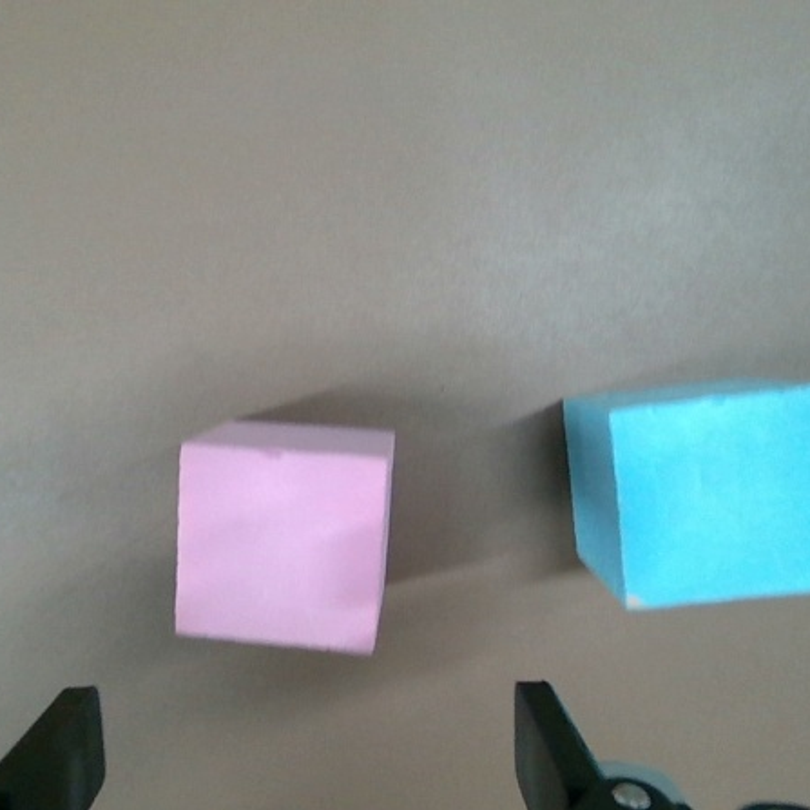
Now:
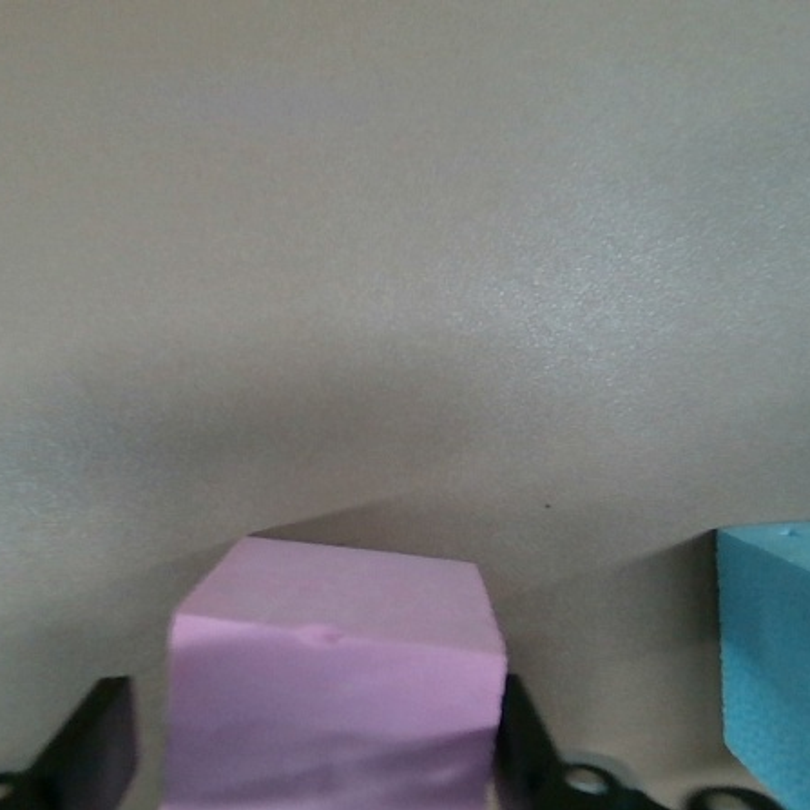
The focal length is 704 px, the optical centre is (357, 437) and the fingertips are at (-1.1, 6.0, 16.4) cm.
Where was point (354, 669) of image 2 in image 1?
[295, 474]
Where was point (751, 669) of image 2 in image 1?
[581, 490]
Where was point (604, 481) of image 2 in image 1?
[482, 368]
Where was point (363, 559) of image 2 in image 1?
[314, 428]
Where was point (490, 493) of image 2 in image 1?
[402, 381]
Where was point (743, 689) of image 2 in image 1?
[580, 507]
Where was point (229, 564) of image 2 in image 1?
[220, 430]
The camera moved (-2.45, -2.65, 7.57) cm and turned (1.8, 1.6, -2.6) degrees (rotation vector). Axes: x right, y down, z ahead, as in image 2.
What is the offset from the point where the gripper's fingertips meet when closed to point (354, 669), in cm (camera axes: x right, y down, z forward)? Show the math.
Same point in image 1: (295, 474)
Lens distortion: small
Without the rotation = (295, 474) rotated by (-1.8, -1.6, 2.6) degrees = (273, 493)
Parallax in y = 493 - 669 = -176 px
Pixels from centre = 493 - 437 = 56 px
Depth = (focal length * move down - pixels from centre * move ahead) / parallax = (704 * (-2.65) - 56 * 7.57) / (-176) = (-1865.6 - 423.92) / (-176) = -2289.52 / (-176) = 13.0 cm
Right of the camera = (x - centre x) * depth / focal length = (354 - 357) * 13.0 / 704 = -0.1 cm
Down from the camera = (y - centre y) * depth / focal length = (669 - 437) * 13.0 / 704 = 4.3 cm
From the fingertips = (right, down, depth) - fingertips = (-0.1, 4.3, 13.0) - (-1.1, 6.0, 16.4) = (1.0, -1.7, -3.4) cm
Between the fingers? no
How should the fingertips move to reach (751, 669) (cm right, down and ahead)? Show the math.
Same point in image 1: (581, 490)
Lens distortion: small
Without the rotation = (581, 490) rotated by (-1.8, -1.6, 2.6) degrees = (557, 521)
Parallax in x = 557 - 751 = -194 px
Pixels from centre = 557 - 357 = 200 px
Depth = (focal length * move right - pixels from centre * move ahead) / parallax = (704 * (-2.45) - 200 * 7.57) / (-194) = (-1724.8 - 1514) / (-194) = -3238.8 / (-194) = 16.7 cm
Right of the camera = (x - centre x) * depth / focal length = (751 - 357) * 16.7 / 704 = 9.3 cm
Down from the camera = (y - centre y) * depth / focal length = (669 - 437) * 16.7 / 704 = 5.5 cm
From the fingertips = (right, down, depth) - fingertips = (9.3, 5.5, 16.7) - (-1.1, 6.0, 16.4) = (10.4, -0.5, 0.3) cm
Between the fingers? no
